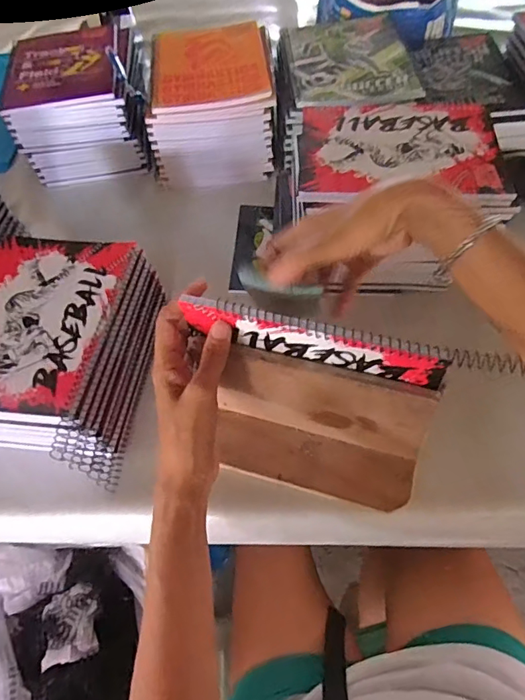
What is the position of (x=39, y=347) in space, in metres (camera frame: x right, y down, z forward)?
(-0.197, -0.002, 0.427)

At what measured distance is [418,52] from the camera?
0.667 metres

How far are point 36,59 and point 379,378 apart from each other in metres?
0.637

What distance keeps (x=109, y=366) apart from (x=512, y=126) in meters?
0.566

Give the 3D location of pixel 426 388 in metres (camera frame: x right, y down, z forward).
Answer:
(0.120, 0.028, 0.353)

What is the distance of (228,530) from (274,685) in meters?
0.184

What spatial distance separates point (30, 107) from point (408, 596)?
2.452 feet

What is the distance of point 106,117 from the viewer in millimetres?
615

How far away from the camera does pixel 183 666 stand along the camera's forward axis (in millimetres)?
310

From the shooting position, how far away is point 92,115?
612 mm

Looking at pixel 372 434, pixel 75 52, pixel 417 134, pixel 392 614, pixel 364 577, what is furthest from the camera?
pixel 364 577

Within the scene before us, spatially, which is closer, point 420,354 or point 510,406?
point 420,354

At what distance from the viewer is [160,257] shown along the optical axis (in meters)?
0.591

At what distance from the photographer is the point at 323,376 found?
14.60 inches

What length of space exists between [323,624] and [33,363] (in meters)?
0.416

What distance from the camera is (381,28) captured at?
629mm

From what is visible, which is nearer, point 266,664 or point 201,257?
point 266,664

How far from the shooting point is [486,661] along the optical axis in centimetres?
46.7

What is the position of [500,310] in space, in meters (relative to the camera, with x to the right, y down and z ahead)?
(0.157, -0.026, 0.321)

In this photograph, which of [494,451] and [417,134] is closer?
[494,451]

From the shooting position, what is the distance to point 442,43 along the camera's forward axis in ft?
2.195

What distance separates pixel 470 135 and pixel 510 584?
1000mm

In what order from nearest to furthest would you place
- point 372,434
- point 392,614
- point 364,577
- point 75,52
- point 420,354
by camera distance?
point 420,354 → point 372,434 → point 392,614 → point 75,52 → point 364,577
